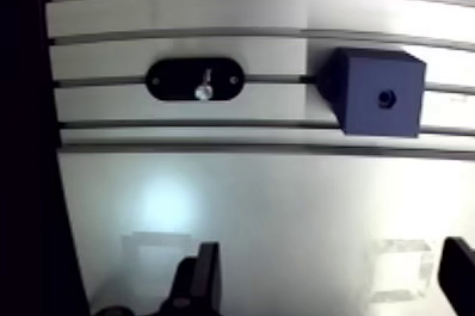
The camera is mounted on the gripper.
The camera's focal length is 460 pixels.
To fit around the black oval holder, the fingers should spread 4.5 cm.
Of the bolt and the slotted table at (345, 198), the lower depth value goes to the bolt.
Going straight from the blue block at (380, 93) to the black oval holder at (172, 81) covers 20.9 cm.
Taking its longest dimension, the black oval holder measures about 10.5 cm.
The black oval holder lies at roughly 46.0 cm from the camera.
